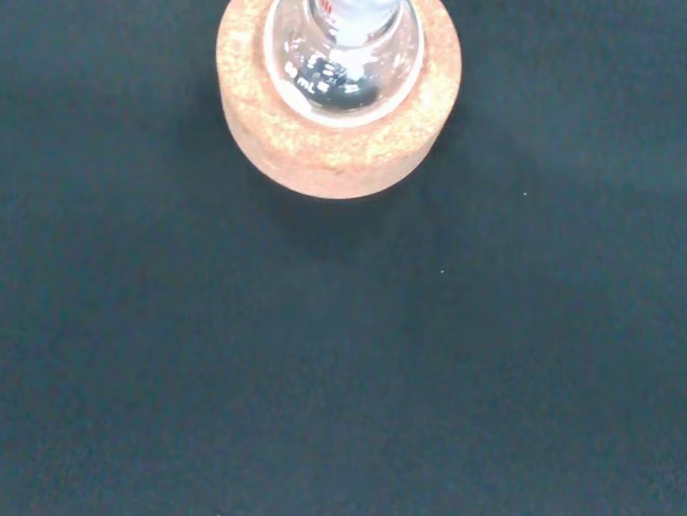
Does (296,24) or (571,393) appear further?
(571,393)

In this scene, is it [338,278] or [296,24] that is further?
[338,278]

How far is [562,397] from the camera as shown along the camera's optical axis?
24.7 cm

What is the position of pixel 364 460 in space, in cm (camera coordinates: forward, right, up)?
(23.6, 0.7, -6.4)

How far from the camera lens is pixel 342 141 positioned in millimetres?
229

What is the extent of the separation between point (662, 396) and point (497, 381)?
5.7cm

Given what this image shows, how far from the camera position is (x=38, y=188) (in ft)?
0.802

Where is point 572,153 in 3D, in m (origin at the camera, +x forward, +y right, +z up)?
(0.269, 0.083, 0.038)

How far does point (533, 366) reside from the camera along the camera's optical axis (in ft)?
0.817

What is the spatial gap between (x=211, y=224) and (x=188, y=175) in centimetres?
1.9

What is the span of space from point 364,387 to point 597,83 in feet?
0.470

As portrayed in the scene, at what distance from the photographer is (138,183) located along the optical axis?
0.249 meters

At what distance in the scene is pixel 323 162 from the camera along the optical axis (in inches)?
9.00

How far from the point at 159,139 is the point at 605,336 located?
0.166 m

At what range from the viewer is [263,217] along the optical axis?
251 mm

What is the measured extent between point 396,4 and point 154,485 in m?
0.158

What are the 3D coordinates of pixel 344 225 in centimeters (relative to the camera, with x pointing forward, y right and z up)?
(25.3, 0.0, 1.1)

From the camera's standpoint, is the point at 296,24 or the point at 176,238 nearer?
the point at 296,24

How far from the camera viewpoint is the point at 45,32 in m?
0.257

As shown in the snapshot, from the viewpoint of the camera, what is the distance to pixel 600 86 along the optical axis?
0.907 ft

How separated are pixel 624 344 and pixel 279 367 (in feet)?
0.384
